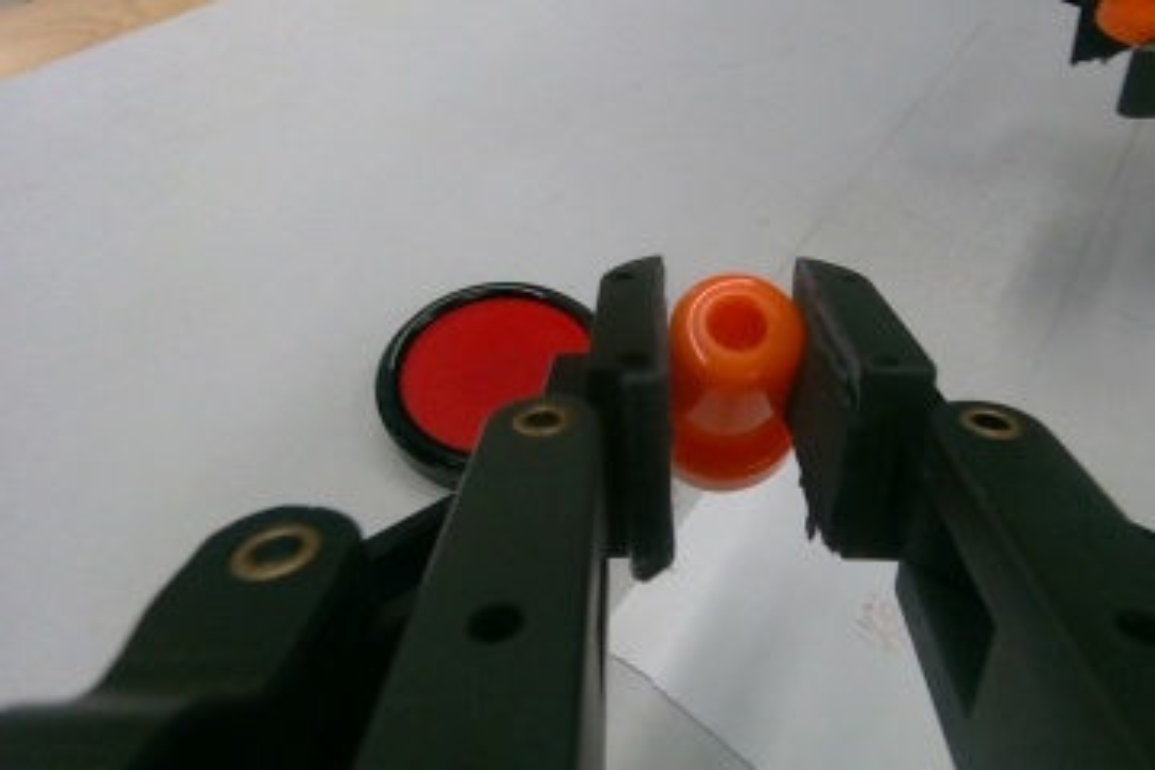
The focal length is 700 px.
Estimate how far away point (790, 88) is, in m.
0.326
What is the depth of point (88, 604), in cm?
15.9
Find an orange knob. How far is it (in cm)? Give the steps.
Position in the image: (733, 319)
Edges: (737, 277), (737, 486)
Size in the image = 486 - 277 = 209 px
Physical size: about 3.0 cm
Distance from the camera = focal length * physical size / size in the image = 700 * 3.0 / 209 = 10.0 cm
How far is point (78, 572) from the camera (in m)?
0.164
